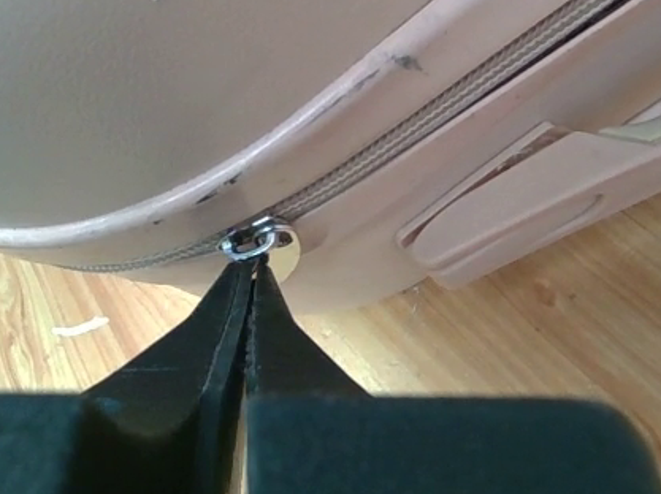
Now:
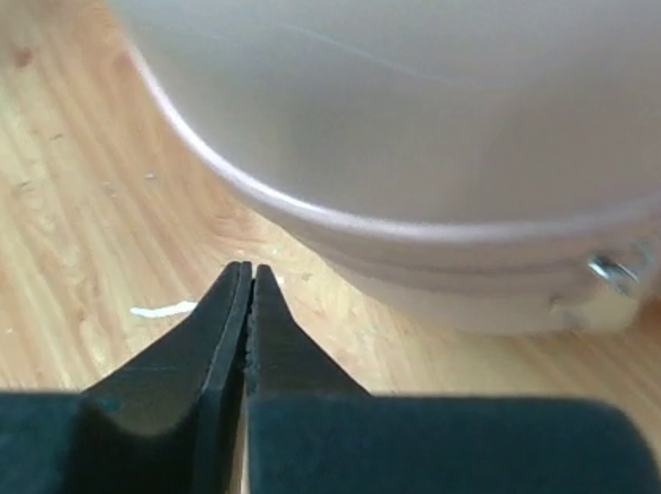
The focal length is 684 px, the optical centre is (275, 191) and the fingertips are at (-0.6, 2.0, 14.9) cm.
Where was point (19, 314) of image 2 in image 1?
out of view
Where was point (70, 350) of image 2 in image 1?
[2, 374]
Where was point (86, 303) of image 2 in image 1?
[15, 327]
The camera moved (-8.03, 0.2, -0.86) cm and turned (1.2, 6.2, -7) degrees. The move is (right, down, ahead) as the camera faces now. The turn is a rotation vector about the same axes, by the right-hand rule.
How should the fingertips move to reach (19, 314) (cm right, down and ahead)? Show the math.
Same point in image 1: out of view, so can't triangulate
Depth ~ 33.6 cm
Right of the camera = (x - centre x) * depth / focal length = (19 - 275) * 33.6 / 684 = -12.6 cm
Down from the camera = (y - centre y) * depth / focal length = (314 - 191) * 33.6 / 684 = 6.0 cm
Offset = (right, down, depth) - fingertips = (-12.6, 6.0, 33.6) - (-0.6, 2.0, 14.9) = (-12.0, 4.0, 18.7) cm
Between the fingers? no
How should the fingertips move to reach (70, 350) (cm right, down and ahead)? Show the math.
Same point in image 1: (2, 374)
Lens distortion: small
Corrected for the turn = (2, 374) rotated by (-1.2, -6.2, 7) degrees = (-113, 358)
Parallax in x = -113 - 70 = -183 px
Pixels from centre = -113 - 275 = -388 px
Depth = (focal length * move right - pixels from centre * move ahead) / parallax = (684 * (-8.03) - (-388) * (-0.86)) / (-183) = (-5492.52 - 333.68) / (-183) = -5826.2 / (-183) = 31.8 cm
Right of the camera = (x - centre x) * depth / focal length = (70 - 275) * 31.8 / 684 = -9.5 cm
Down from the camera = (y - centre y) * depth / focal length = (350 - 191) * 31.8 / 684 = 7.4 cm
Offset = (right, down, depth) - fingertips = (-9.5, 7.4, 31.8) - (-0.6, 2.0, 14.9) = (-8.9, 5.4, 16.9) cm
Between the fingers? no
